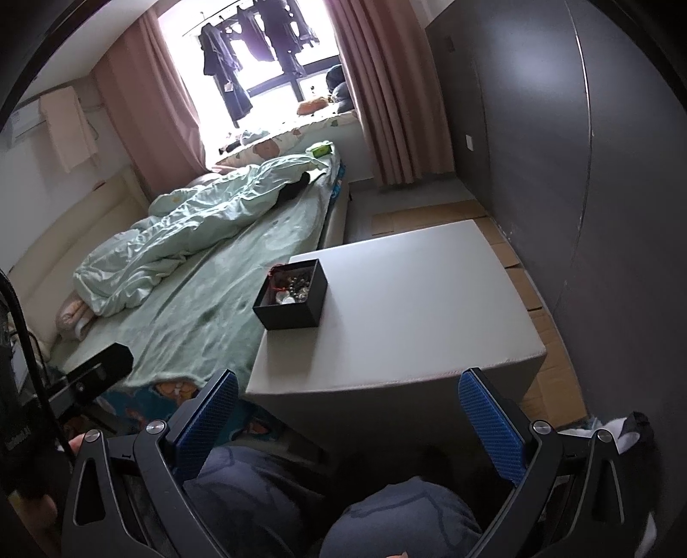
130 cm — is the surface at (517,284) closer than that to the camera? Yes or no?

Yes.

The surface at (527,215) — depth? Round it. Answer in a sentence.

The surface at (527,215) is at a depth of 81 cm.

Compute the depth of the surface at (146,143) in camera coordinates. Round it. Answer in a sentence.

The camera is separated from the surface at (146,143) by 148 cm.

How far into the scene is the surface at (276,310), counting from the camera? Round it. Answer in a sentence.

The surface at (276,310) appears at a camera distance of 42 cm.

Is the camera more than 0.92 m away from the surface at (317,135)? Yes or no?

Yes.

